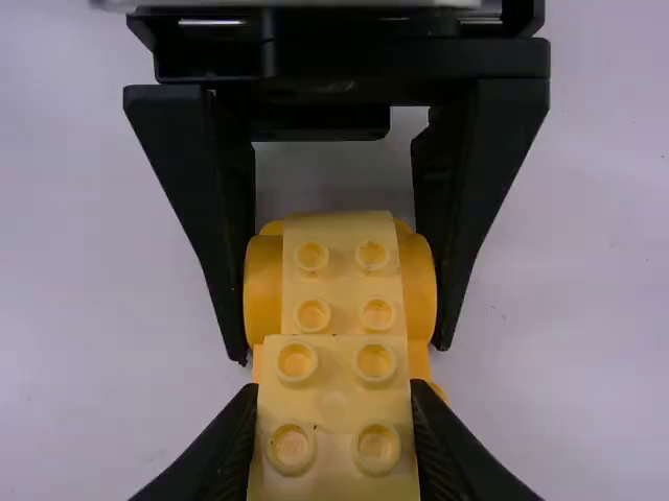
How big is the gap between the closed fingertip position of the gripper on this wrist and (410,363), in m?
0.026

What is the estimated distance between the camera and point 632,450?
0.129 meters

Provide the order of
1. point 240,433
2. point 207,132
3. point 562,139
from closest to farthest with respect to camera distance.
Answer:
point 240,433 < point 207,132 < point 562,139

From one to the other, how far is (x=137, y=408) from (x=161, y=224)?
67mm

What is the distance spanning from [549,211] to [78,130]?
0.664ft

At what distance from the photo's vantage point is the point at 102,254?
0.499 ft

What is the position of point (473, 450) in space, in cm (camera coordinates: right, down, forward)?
(2.1, 3.0, 6.2)

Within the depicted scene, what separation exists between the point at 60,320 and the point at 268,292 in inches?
3.33

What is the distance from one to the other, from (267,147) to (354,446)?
0.132m

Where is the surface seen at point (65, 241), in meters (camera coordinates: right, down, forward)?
(-0.102, -0.005, 0.154)

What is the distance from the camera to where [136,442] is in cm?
12.6

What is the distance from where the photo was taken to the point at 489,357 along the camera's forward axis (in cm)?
14.1

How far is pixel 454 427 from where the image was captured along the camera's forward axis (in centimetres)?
6.9

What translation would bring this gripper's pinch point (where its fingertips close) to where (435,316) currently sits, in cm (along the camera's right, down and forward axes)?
(2.7, -1.8, 2.0)

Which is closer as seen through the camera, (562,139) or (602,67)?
(562,139)

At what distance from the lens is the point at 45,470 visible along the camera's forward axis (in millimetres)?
122

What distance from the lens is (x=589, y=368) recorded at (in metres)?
0.140

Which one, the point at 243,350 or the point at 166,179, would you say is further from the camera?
the point at 243,350

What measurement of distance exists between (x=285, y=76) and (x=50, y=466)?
131 mm

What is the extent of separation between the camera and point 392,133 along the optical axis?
181 millimetres

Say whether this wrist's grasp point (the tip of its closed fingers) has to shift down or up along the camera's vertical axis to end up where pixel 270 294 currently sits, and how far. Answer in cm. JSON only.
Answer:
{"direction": "up", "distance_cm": 2.4}

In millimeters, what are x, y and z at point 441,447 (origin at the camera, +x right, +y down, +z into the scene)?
(17, 30, 64)

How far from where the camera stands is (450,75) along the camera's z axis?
0.091 meters

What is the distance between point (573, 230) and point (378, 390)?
12.2 centimetres

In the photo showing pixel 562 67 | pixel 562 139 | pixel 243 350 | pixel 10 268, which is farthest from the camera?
pixel 562 67

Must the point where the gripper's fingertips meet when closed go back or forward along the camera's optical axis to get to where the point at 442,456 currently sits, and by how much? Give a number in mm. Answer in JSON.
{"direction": "back", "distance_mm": 31}

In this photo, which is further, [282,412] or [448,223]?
[448,223]
